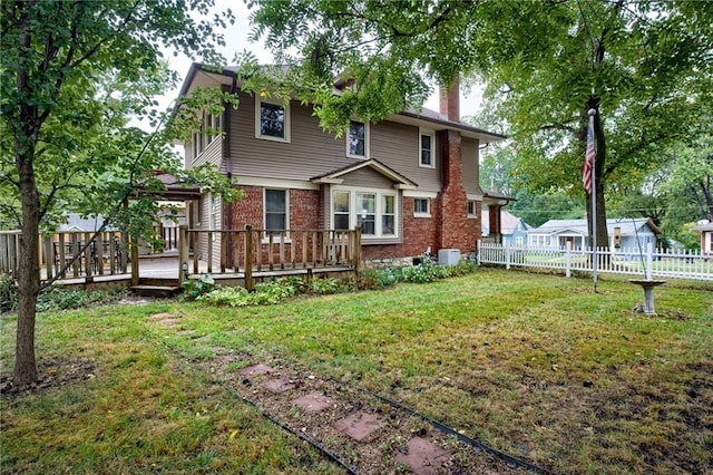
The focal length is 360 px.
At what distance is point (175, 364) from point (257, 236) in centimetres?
524

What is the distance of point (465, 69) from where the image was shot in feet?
14.6

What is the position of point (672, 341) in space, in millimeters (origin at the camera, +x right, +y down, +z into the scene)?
(4146, 1367, 4688)

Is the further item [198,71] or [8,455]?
[198,71]

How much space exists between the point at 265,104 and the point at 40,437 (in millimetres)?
9130

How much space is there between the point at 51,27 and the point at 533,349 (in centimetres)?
537

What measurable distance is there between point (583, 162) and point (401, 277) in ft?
31.6

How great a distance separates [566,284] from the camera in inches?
382

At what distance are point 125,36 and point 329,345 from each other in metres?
3.62

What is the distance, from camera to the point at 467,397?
10.1ft

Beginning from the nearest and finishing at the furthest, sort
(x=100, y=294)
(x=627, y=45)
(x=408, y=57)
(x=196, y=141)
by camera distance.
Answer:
(x=627, y=45) → (x=408, y=57) → (x=100, y=294) → (x=196, y=141)

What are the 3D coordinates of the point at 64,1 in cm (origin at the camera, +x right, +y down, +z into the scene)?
(-199, -160, 243)

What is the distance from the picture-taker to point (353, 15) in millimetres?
3811

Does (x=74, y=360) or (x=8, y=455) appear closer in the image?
(x=8, y=455)

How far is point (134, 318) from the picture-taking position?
18.4ft

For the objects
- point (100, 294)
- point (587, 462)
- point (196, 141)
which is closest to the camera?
point (587, 462)

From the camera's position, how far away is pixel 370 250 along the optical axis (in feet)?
38.6

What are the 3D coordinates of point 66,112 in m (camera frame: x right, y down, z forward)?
(-2.24, -0.97, 2.76)

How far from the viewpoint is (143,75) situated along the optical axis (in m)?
3.48

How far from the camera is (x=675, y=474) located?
6.95ft

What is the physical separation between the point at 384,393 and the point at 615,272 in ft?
35.4

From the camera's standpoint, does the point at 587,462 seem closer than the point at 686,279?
Yes

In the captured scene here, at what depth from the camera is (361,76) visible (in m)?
4.78
